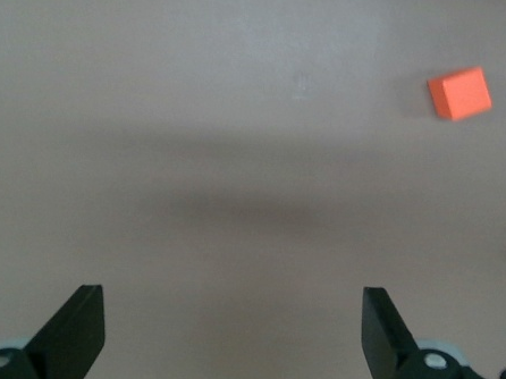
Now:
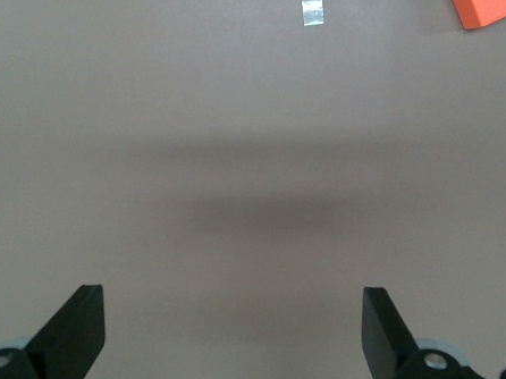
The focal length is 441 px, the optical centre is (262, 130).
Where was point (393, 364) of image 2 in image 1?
on the gripper
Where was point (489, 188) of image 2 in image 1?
[449, 263]
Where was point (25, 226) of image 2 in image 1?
[2, 262]
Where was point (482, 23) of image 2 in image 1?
[454, 115]
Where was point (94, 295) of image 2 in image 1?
on the gripper
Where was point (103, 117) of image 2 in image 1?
[92, 164]
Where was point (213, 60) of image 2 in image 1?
[203, 121]
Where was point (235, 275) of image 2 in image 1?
[204, 325]
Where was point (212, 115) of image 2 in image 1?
[197, 172]
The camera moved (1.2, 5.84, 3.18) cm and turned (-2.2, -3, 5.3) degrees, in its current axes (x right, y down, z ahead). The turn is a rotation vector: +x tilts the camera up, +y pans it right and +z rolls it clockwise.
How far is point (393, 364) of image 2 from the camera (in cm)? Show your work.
Same point in image 1: it moves with the camera, so can't triangulate
Depth by eye: about 11.6 cm
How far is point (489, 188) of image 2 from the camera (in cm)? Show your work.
Same point in image 1: (449, 263)
Lens distortion: small
With the camera's turn undone = (449, 263) rotated by (2.2, 3, -5.3) degrees = (486, 229)
Shift in y = 229 - 188 = 41 px
Pixels from centre = 229 - 130 = 99 px
Depth = (focal length * move down - pixels from centre * move ahead) / shift = (441 * 5.84 - 99 * 3.18) / 41 = (2575.44 - 314.82) / 41 = 2260.62 / 41 = 55.1 cm
